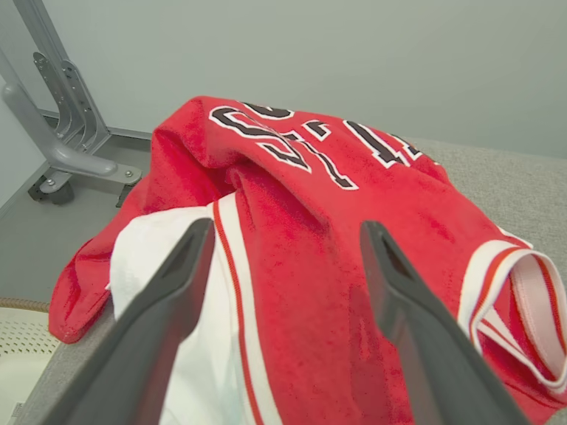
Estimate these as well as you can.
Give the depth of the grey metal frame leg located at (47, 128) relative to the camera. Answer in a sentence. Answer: The photo places the grey metal frame leg located at (47, 128) at a depth of 71.4cm.
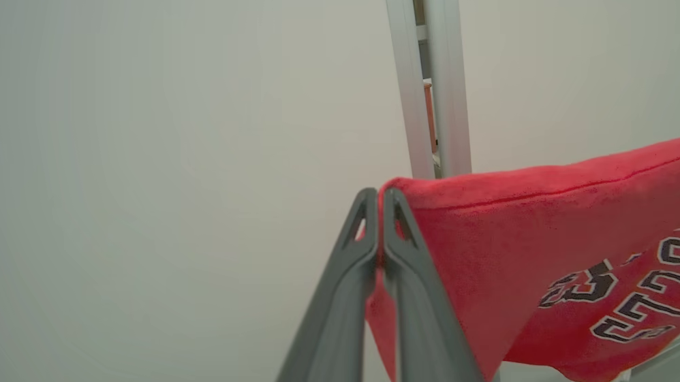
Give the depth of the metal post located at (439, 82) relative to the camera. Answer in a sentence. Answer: The photo places the metal post located at (439, 82) at a depth of 37.8cm.
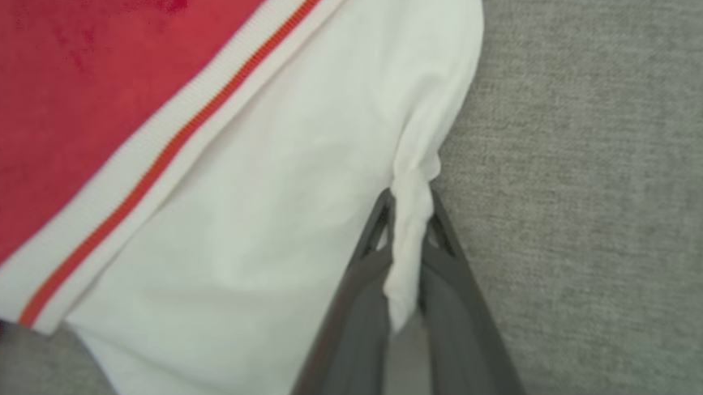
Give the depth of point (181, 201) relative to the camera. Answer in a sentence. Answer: The photo places point (181, 201) at a depth of 10.2cm.
